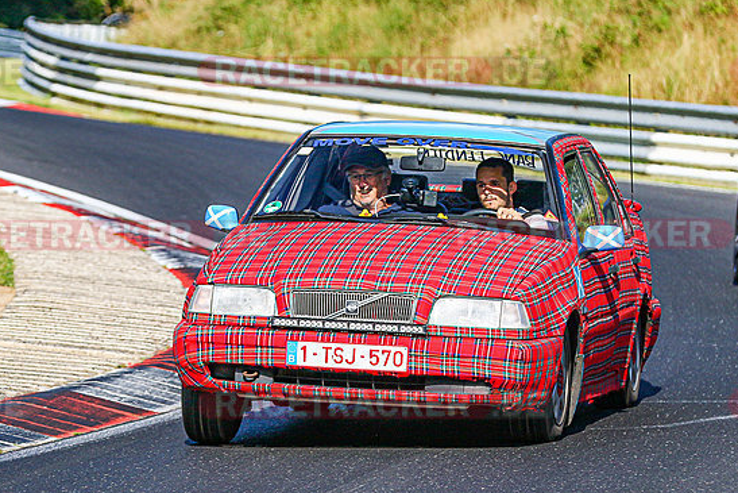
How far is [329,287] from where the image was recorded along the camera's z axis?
15.8m

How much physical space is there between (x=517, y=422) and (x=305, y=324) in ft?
4.43

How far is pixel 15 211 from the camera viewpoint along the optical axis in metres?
34.1

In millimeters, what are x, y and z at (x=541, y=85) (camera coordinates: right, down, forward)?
(2837, -2638, 57516)

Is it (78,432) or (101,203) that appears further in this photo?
(101,203)

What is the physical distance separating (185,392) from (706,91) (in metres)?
37.0

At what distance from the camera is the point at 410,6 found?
222ft

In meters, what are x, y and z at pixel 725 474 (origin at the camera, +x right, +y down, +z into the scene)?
(1.58, 1.01, 15.53)

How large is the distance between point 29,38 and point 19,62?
41.3 ft

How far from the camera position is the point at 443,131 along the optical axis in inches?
732

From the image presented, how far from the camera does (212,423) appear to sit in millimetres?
16777

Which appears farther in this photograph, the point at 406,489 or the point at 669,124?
the point at 669,124

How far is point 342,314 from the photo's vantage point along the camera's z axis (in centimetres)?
1576

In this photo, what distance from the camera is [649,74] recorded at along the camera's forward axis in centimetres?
5530

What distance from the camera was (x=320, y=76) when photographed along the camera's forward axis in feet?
169

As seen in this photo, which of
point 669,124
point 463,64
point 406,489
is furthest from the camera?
point 463,64

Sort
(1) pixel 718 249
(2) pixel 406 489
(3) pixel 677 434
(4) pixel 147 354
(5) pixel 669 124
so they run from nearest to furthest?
(2) pixel 406 489 < (3) pixel 677 434 < (4) pixel 147 354 < (1) pixel 718 249 < (5) pixel 669 124

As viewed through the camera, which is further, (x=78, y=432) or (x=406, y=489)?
(x=78, y=432)

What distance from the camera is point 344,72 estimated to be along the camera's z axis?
5064cm

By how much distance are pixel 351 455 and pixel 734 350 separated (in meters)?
7.16

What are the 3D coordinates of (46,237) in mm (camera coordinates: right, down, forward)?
(-2891, -85, 31377)

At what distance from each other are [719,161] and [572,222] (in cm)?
2559

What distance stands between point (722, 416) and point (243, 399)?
3.20 meters
